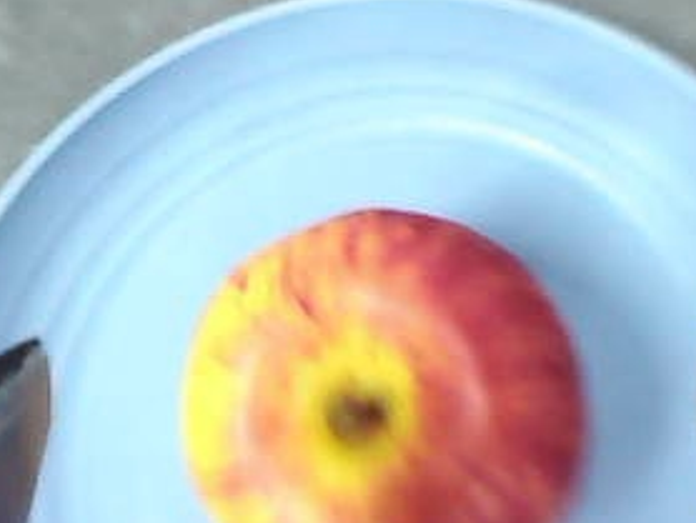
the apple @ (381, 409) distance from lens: 7.0 inches
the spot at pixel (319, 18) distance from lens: 10.2 inches
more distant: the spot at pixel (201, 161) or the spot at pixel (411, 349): the spot at pixel (201, 161)
